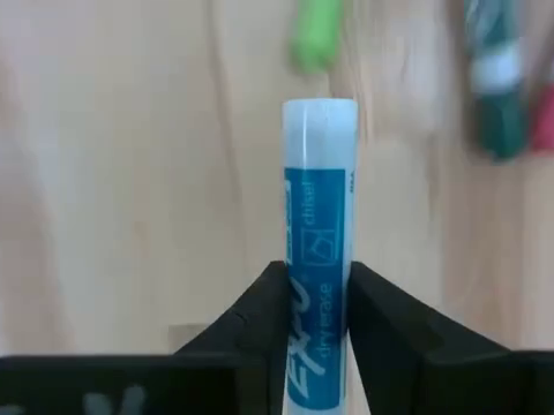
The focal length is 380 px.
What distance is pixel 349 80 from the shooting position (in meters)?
0.153

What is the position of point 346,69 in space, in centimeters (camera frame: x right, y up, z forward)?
(2.8, 5.6, 15.2)

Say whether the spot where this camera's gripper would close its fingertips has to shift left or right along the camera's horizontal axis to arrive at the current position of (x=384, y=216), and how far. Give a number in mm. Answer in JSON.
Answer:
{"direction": "right", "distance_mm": 35}

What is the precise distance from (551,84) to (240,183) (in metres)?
0.129

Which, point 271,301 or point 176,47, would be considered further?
point 176,47

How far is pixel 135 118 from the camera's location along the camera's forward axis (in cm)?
16.2

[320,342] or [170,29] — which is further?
[170,29]

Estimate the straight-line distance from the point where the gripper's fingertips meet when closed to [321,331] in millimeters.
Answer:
23

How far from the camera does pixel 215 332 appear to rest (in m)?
0.065

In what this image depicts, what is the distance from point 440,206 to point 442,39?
68 mm

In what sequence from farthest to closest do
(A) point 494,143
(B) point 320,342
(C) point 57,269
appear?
1. (C) point 57,269
2. (A) point 494,143
3. (B) point 320,342

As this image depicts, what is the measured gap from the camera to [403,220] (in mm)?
163

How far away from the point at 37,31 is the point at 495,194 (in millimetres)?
206

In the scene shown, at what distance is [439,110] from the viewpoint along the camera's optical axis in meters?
0.153

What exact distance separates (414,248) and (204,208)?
9.5cm

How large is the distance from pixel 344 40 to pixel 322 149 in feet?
0.289

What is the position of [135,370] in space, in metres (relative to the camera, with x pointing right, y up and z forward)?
(-0.013, -0.015, 0.035)

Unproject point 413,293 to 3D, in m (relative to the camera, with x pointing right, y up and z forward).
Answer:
(0.062, -0.039, 0.169)

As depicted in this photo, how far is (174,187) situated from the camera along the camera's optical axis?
0.167m

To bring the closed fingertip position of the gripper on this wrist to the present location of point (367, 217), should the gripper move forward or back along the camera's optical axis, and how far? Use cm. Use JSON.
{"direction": "forward", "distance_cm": 5.4}

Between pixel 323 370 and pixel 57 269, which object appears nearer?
pixel 323 370

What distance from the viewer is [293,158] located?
8.6cm

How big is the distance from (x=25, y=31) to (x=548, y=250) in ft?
0.798

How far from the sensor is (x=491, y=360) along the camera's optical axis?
1.63 inches

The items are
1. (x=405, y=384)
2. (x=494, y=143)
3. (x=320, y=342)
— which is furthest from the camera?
(x=494, y=143)

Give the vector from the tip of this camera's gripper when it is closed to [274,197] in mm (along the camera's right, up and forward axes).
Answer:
(-13, 23, 56)

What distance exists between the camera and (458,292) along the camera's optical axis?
0.549 feet
